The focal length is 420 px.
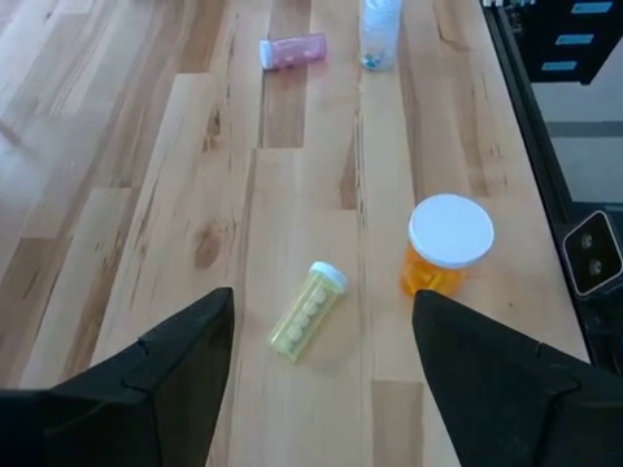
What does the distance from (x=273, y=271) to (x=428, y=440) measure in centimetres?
14.3

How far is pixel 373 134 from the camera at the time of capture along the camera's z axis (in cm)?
36.4

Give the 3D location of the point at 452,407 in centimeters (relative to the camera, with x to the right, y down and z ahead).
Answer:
(2.9, 3.6, 8.8)

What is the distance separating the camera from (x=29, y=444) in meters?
0.03

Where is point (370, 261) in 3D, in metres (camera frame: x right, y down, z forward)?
(0.041, 0.020, 0.301)

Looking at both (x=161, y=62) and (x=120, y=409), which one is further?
(x=161, y=62)

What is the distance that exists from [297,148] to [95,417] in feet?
1.08

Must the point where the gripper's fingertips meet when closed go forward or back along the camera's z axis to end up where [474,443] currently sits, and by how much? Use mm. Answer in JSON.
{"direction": "back", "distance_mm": 29}

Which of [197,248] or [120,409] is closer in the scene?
[120,409]

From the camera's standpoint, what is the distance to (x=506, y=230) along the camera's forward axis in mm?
310

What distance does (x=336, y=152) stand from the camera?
0.35 meters

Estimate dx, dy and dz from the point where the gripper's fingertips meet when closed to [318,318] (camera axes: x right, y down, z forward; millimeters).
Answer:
(-1, 37, 170)

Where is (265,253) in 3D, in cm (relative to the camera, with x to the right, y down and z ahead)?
(-3.4, 1.5, 30.6)

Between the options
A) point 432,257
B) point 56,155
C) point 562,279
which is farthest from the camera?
point 56,155

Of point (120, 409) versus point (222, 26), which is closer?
point (120, 409)

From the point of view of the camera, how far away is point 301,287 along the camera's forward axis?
293 mm

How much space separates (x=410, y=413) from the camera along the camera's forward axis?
0.814ft

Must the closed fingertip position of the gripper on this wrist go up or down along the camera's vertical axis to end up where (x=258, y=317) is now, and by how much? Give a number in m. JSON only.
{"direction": "down", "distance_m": 0.036}

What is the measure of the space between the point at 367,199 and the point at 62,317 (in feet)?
0.78

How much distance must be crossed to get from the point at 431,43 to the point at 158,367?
1.454 feet

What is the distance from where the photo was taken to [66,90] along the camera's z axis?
0.41 metres

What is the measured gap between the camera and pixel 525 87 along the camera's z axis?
0.39m

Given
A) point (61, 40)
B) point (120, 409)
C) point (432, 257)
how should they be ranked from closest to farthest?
point (120, 409), point (432, 257), point (61, 40)

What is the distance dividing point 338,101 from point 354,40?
9.2 centimetres

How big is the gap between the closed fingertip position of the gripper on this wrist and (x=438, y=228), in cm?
14.5

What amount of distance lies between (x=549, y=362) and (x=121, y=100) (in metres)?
0.42

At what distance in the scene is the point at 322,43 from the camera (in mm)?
405
